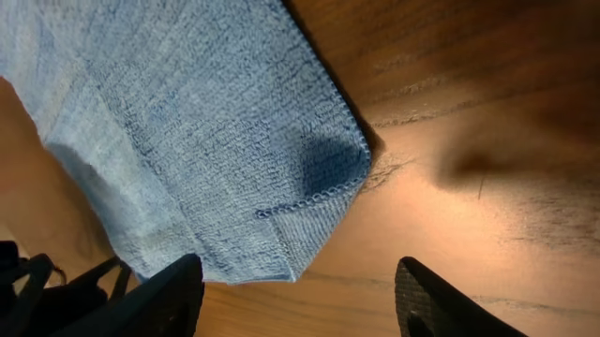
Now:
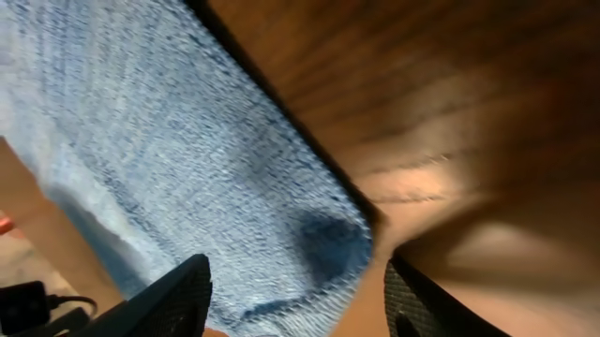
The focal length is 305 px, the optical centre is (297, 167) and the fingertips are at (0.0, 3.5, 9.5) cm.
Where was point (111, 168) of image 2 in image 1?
[133, 111]
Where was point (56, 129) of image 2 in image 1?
[85, 72]
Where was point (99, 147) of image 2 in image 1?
[127, 90]
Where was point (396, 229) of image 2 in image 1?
[391, 153]
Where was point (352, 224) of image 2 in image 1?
[357, 149]
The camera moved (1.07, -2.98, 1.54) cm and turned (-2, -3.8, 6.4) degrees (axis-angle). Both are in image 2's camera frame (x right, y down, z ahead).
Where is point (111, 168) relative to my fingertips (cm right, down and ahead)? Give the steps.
In image 1: (133, 111)
Lens distortion: small
Corrected for the turn = (133, 111) rotated by (2, 3.8, -6.4) degrees = (152, 119)
Shift in y = 119 - 168 = -49 px
Pixels from centre = 119 - 167 = -48 px
Depth = (focal length * move down - pixels from centre * move ahead) / shift = (305 * (-2.98) - (-48) * 1.54) / (-49) = (-908.9 - (-73.92)) / (-49) = -834.98 / (-49) = 17.0 cm
Right of the camera = (x - centre x) * depth / focal length = (111 - 297) * 17.0 / 305 = -10.4 cm
Down from the camera = (y - centre y) * depth / focal length = (168 - 167) * 17.0 / 305 = 0.1 cm
Offset = (right, down, depth) - fingertips = (-10.4, 0.1, 17.0) - (0.0, 3.5, 9.5) = (-10.4, -3.4, 7.5) cm
If I closed now, would that point be between the fingertips? no
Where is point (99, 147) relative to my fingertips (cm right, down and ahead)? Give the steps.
In image 1: (127, 90)
Lens distortion: small
Corrected for the turn = (127, 90) rotated by (2, 3.8, -6.4) degrees = (144, 99)
Shift in y = 99 - 147 = -48 px
Pixels from centre = 99 - 167 = -68 px
Depth = (focal length * move down - pixels from centre * move ahead) / shift = (305 * (-2.98) - (-68) * 1.54) / (-48) = (-908.9 - (-104.72)) / (-48) = -804.18 / (-48) = 16.8 cm
Right of the camera = (x - centre x) * depth / focal length = (99 - 297) * 16.8 / 305 = -10.9 cm
Down from the camera = (y - centre y) * depth / focal length = (147 - 167) * 16.8 / 305 = -1.1 cm
Offset = (right, down, depth) - fingertips = (-10.9, -1.1, 16.8) - (0.0, 3.5, 9.5) = (-10.9, -4.6, 7.3) cm
If I closed now, would that point be between the fingertips? no
